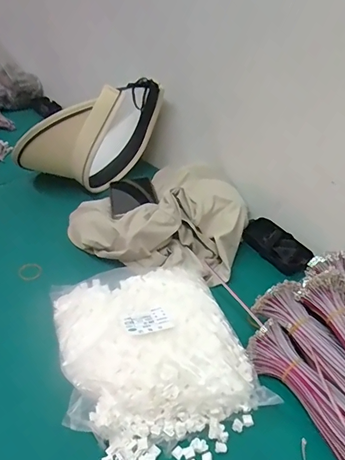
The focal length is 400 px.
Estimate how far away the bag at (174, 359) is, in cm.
44.3
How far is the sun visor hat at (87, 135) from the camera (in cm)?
70.0
